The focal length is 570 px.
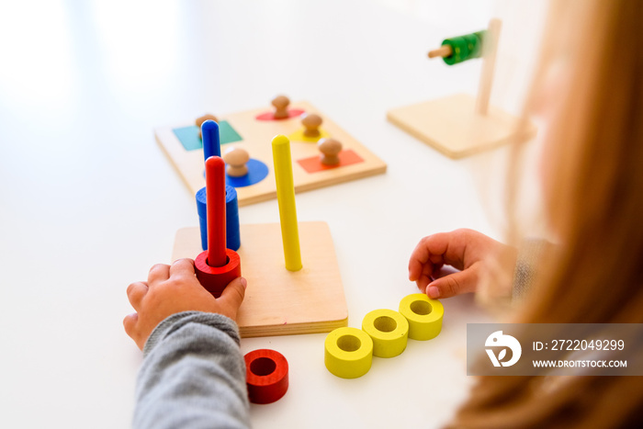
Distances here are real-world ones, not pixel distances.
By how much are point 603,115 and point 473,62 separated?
1.10m

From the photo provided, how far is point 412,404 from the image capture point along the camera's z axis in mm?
532

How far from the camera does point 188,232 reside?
75 centimetres

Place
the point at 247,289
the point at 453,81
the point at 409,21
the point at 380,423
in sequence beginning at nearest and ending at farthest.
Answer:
the point at 380,423, the point at 247,289, the point at 453,81, the point at 409,21

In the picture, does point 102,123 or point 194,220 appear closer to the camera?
point 194,220

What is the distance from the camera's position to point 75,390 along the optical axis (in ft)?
1.77

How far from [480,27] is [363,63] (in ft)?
1.55

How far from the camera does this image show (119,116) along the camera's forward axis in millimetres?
1095

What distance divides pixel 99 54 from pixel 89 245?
2.61ft

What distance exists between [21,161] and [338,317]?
2.08 ft

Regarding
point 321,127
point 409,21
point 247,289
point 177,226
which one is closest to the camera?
point 247,289

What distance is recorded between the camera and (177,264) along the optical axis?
616mm

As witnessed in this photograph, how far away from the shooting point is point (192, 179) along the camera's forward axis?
34.7 inches

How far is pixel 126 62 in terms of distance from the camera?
1.34m

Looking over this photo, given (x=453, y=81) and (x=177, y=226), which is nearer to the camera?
(x=177, y=226)

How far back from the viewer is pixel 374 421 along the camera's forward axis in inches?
20.2

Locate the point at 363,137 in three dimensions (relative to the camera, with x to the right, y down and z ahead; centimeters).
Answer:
(8, -14, 105)

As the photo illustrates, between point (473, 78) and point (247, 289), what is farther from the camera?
point (473, 78)

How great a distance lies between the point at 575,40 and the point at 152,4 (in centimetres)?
161

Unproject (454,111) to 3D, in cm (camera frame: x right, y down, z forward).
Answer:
(26, -21, 113)

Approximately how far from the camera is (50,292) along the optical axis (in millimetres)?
657

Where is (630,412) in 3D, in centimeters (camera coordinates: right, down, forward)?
(21, 14, 39)

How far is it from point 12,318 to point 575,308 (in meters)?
0.57
